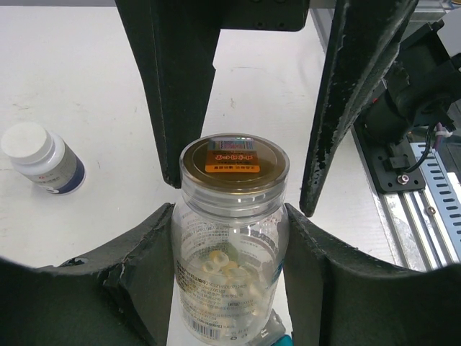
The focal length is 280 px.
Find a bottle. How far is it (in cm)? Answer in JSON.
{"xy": [229, 220], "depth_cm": 9.5}
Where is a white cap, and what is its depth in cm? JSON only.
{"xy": [26, 142], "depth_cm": 25.7}
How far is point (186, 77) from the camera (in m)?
0.105
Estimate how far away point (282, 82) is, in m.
0.428
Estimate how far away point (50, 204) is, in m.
0.321
